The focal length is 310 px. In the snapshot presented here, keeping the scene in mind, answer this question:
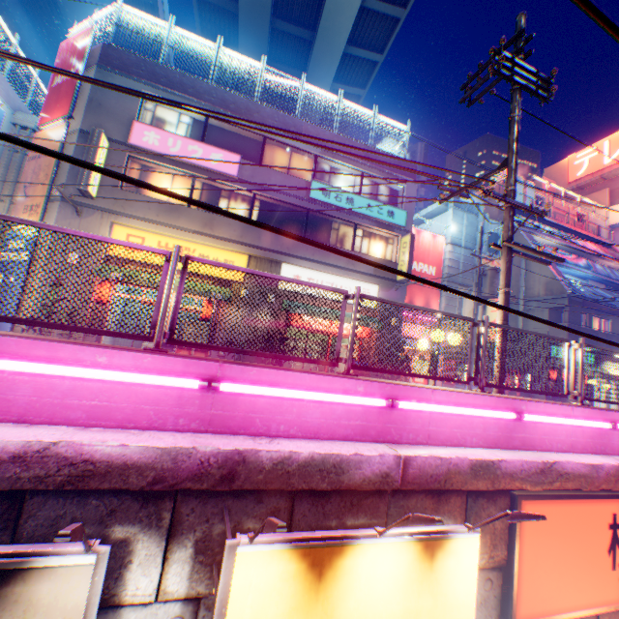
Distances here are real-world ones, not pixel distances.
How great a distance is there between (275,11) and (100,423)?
29.3 metres

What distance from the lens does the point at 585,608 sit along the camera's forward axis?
450 cm

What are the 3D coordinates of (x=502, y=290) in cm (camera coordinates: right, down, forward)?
(408, -40, 655)

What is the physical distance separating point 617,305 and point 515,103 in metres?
23.0

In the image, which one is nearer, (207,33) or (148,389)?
(148,389)

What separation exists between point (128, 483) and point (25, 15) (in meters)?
41.5

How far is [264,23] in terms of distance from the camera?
21.4m

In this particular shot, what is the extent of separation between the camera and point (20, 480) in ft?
8.16

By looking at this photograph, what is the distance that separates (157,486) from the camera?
2797 mm

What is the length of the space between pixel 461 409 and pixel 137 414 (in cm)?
412

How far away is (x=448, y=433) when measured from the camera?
4.52 m

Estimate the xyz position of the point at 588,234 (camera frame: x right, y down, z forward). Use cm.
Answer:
(2802, -753, 3108)

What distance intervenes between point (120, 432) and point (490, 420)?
5.01m

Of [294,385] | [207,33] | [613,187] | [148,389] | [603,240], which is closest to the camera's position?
[148,389]

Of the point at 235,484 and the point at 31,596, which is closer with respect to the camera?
the point at 31,596

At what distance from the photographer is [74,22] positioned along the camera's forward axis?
969 inches

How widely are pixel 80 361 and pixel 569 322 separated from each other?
2532 centimetres

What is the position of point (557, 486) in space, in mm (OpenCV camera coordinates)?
(3551, 2540, 4430)

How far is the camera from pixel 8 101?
16328mm

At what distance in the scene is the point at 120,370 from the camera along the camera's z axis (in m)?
3.23

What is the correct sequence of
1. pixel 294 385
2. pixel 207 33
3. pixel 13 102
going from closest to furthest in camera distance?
pixel 294 385 → pixel 13 102 → pixel 207 33

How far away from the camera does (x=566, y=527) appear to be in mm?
4500
